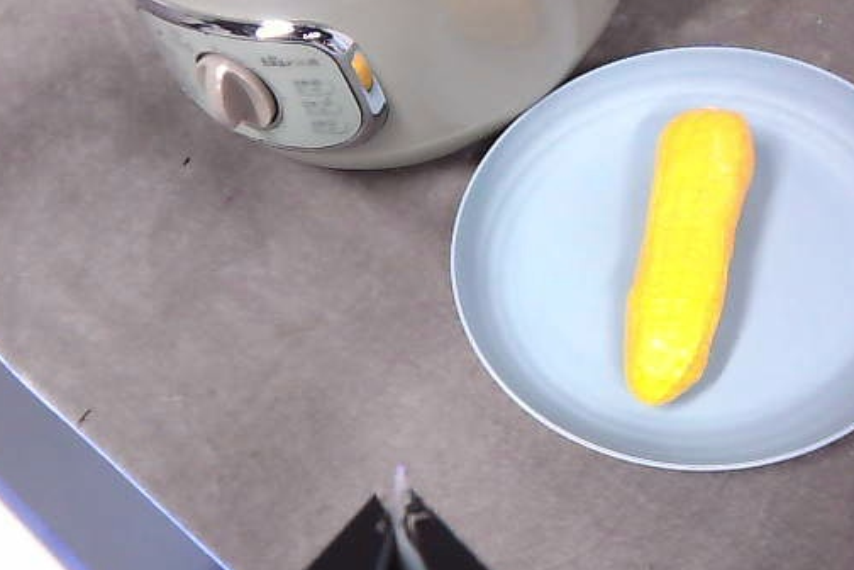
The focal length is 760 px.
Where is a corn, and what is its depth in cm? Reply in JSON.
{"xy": [687, 253], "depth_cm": 31.2}
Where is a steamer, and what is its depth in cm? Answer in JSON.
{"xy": [485, 61], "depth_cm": 33.1}
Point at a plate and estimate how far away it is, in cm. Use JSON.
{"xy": [841, 299], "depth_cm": 31.9}
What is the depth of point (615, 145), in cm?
37.1
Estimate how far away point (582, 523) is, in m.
0.319
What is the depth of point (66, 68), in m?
0.501
